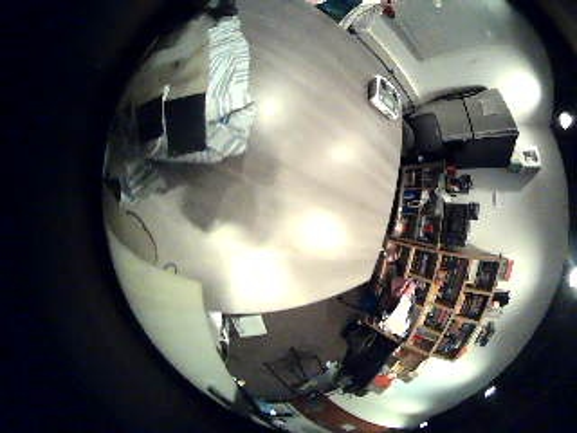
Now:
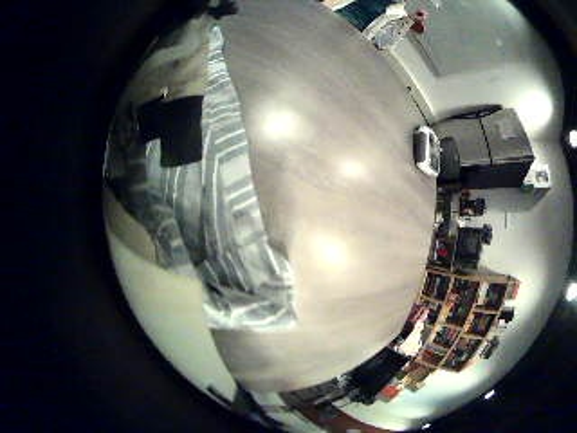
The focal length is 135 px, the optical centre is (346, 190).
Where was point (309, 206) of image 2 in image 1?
[268, 88]
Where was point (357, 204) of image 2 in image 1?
[303, 99]
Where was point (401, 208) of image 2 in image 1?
[349, 122]
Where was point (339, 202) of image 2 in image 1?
[289, 93]
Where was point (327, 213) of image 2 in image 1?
[279, 95]
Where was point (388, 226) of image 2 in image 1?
[333, 127]
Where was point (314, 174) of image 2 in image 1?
[275, 76]
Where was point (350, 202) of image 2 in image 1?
[297, 96]
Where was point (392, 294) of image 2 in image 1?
[344, 202]
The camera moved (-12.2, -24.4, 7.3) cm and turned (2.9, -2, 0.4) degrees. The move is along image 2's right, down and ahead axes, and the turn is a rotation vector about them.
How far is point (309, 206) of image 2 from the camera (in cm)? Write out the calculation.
Same point in image 1: (268, 88)
Lens distortion: too large to triangulate
Depth by eye ≈ 18.2 cm
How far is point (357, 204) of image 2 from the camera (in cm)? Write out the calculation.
Same point in image 1: (303, 99)
Lens distortion: too large to triangulate
Depth by eye ≈ 24.0 cm
